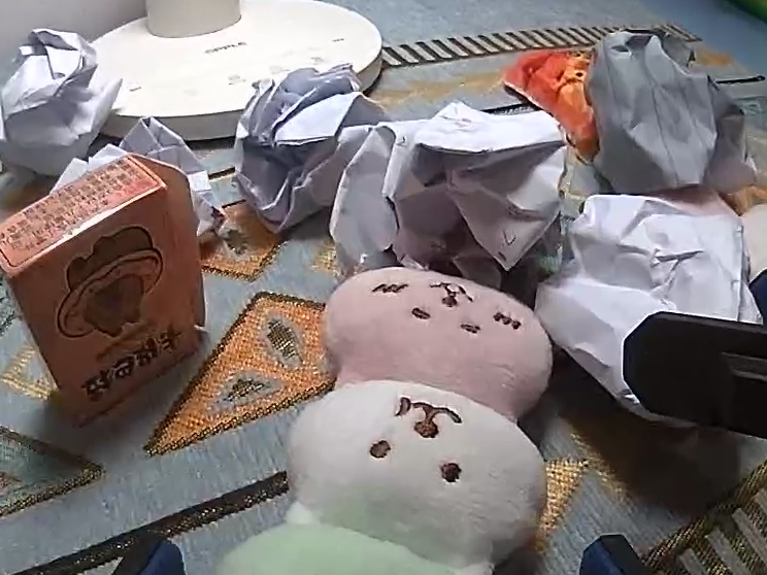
**Question:** If a plate must go to the left of both the three-ball plush and the paper ball in the image, which one must it go beside, the paper ball or the three-ball plush?
**Answer:** the three-ball plush

**Question:** Turning the picture a quarter turn clockwise, is the three-ball plush then above or below the paper ball?
**Answer:** above

